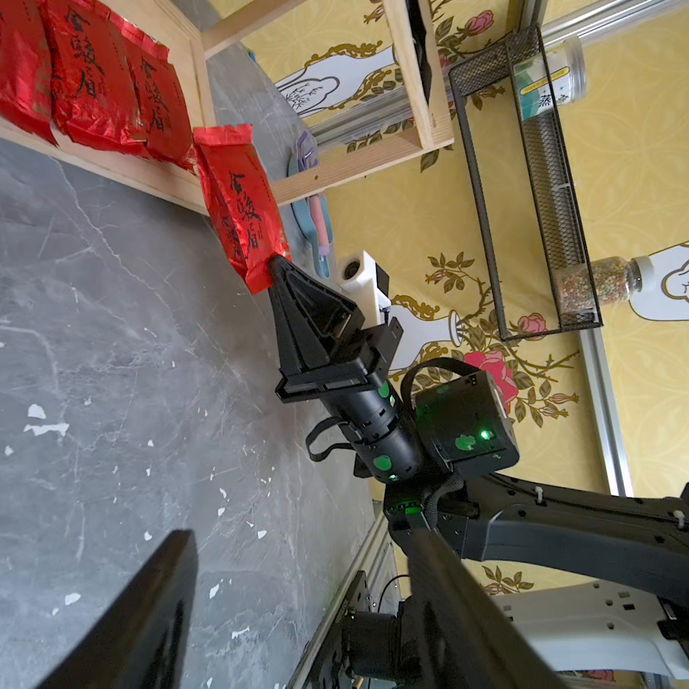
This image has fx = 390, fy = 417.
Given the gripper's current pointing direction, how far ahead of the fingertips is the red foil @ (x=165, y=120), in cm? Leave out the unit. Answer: 25.0
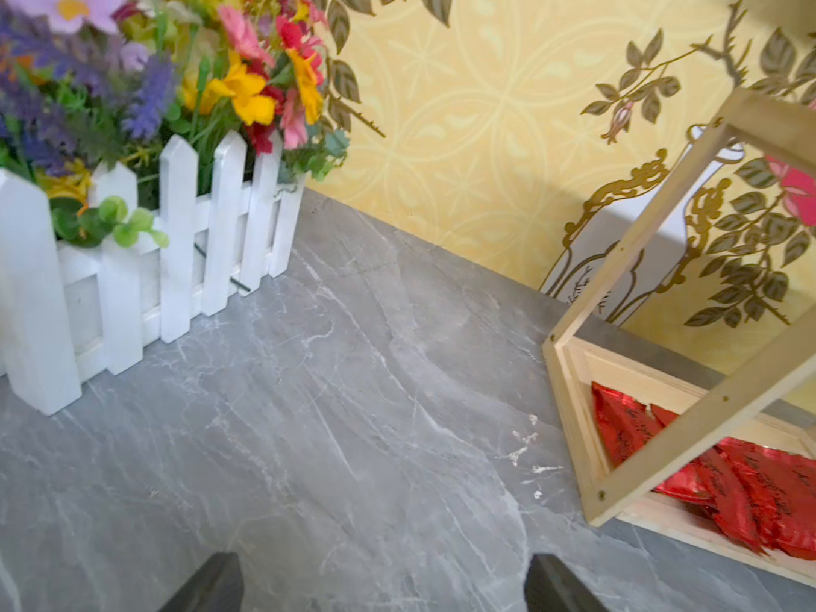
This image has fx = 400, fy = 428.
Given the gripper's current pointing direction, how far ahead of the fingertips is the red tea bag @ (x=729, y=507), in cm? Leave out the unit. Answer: 13.2
